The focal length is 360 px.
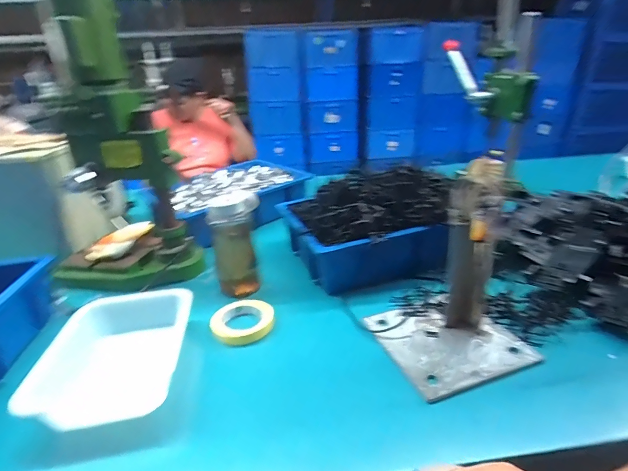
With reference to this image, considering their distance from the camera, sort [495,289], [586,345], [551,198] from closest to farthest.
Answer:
[586,345] → [495,289] → [551,198]

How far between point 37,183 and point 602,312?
165.2cm

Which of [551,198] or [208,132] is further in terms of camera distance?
[208,132]

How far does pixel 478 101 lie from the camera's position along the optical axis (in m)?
1.172

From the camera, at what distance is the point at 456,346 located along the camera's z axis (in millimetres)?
556

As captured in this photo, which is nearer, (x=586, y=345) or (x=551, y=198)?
(x=586, y=345)

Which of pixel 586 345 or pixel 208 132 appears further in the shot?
pixel 208 132

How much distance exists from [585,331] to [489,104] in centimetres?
85.6

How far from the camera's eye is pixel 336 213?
0.696 m

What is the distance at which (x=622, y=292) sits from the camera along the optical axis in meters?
0.631

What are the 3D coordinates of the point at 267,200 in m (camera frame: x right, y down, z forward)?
(-0.140, -0.105, 1.095)

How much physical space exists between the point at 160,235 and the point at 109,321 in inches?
9.94

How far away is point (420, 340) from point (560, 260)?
33.4 cm

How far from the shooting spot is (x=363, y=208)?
2.294ft

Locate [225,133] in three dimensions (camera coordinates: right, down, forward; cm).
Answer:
(-39.2, -45.2, 158.9)

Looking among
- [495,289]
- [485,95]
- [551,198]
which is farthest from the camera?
[485,95]

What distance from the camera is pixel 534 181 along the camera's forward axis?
51.95 inches

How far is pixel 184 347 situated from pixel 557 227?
31.87 inches

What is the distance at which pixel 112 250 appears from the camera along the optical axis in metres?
0.813

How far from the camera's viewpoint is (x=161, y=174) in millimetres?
751

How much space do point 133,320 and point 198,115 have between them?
1115mm

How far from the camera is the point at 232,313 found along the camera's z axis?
663 millimetres

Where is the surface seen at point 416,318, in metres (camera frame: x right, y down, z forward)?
(0.177, 0.143, 0.622)
